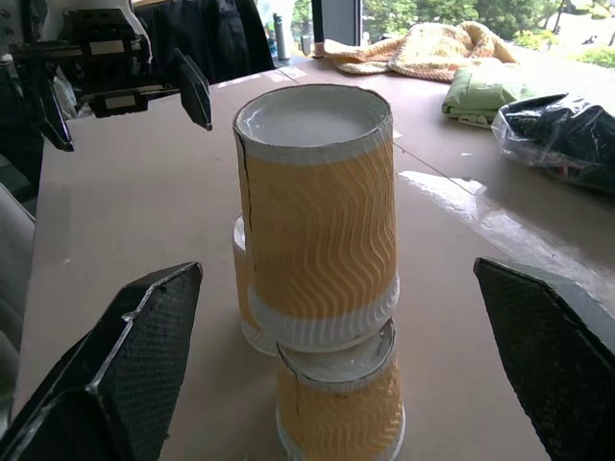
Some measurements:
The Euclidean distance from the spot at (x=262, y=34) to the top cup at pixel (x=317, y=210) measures 97.4cm.
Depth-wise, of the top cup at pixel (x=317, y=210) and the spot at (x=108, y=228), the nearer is the top cup at pixel (x=317, y=210).
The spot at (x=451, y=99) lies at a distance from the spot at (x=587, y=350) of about 46.2cm.
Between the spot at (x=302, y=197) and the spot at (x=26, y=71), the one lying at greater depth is the spot at (x=26, y=71).
